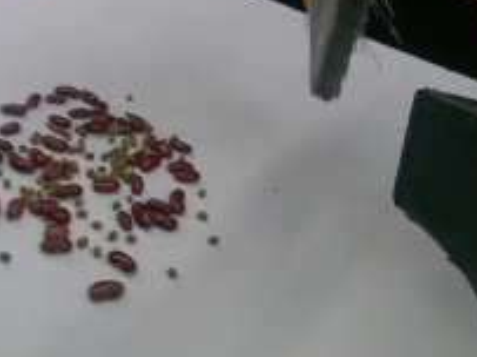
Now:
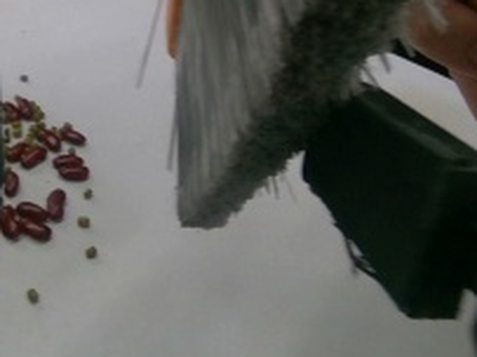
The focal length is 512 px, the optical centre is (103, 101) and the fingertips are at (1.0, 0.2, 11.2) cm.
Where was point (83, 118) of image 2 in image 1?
[186, 131]
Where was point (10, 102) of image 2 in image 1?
[122, 117]
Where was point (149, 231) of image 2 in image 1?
[260, 224]
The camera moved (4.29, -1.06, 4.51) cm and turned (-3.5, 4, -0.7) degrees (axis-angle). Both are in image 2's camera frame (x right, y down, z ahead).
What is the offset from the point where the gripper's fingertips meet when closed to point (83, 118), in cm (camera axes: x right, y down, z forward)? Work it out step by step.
Same point in image 1: (186, 131)
Lens distortion: small
Corrected for the turn = (186, 131) rotated by (3.5, -4, 0.7) degrees = (149, 100)
Shift in x = 149 − 83 = 66 px
Pixels from centre = 149 − 103 = 46 px
Depth = (focal length × move right − pixels from centre × move ahead) / shift = (512 × 4.29 − 46 × 4.51) / 66 = (2196.48 − 207.46) / 66 = 1989.02 / 66 = 30.1 cm
Right of the camera = (x − centre x) × depth / focal length = (83 − 103) × 30.1 / 512 = -1.2 cm
Down from the camera = (y − centre y) × depth / focal length = (118 − 101) × 30.1 / 512 = 1.0 cm
Offset = (right, down, depth) − fingertips = (-1.2, 1.0, 30.1) − (1.0, 0.2, 11.2) = (-2.2, 0.8, 18.9) cm
Between the fingers? no
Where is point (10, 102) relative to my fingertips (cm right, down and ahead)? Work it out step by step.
Same point in image 1: (122, 117)
Lens distortion: small
Corrected for the turn = (122, 117) rotated by (3.5, -4, 0.7) degrees = (86, 86)
Shift in x = 86 − 10 = 76 px
Pixels from centre = 86 − 103 = -17 px
Depth = (focal length × move right − pixels from centre × move ahead) / shift = (512 × 4.29 − (-17) × 4.51) / 76 = (2196.48 − (-76.67)) / 76 = 2273.15 / 76 = 29.9 cm
Right of the camera = (x − centre x) × depth / focal length = (10 − 103) × 29.9 / 512 = -5.4 cm
Down from the camera = (y − centre y) × depth / focal length = (102 − 101) × 29.9 / 512 = 0.1 cm
Offset = (right, down, depth) − fingertips = (-5.4, 0.1, 29.9) − (1.0, 0.2, 11.2) = (-6.4, -0.1, 18.7) cm
Between the fingers? no
